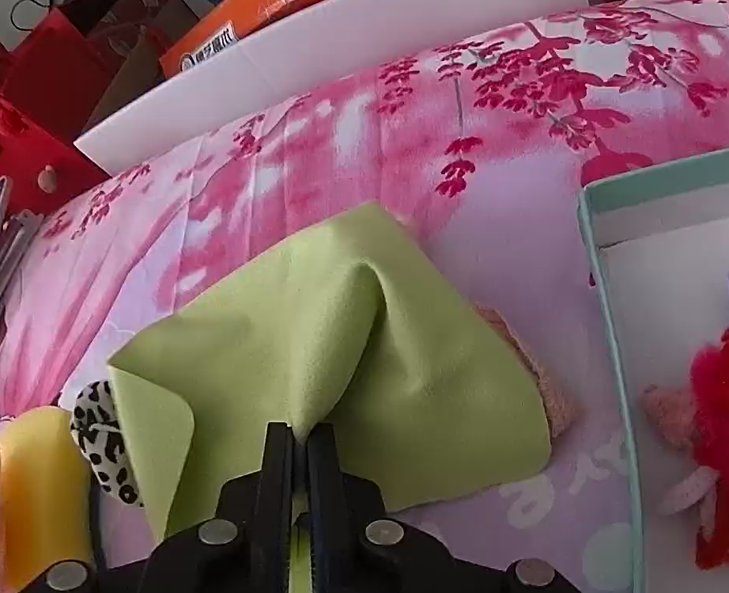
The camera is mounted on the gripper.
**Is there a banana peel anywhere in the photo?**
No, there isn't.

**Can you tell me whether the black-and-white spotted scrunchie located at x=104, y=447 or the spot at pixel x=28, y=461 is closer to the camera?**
the black-and-white spotted scrunchie located at x=104, y=447

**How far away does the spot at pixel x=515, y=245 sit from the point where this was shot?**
16.8 centimetres

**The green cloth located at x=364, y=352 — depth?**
12.1 centimetres

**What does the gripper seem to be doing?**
It seems to be pinching a piece of cloth to pick it up or move it.

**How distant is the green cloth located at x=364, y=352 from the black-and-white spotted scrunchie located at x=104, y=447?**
9.4 centimetres

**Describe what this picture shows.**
A dark two-fingered gripper holds a light green cloth over a pink and lilac floral fabric, with a spotted item and a yellow object to the left and an open box holding red and pink items to the right.

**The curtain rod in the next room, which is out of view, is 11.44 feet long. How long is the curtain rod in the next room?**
The curtain rod is 11.44 feet long.

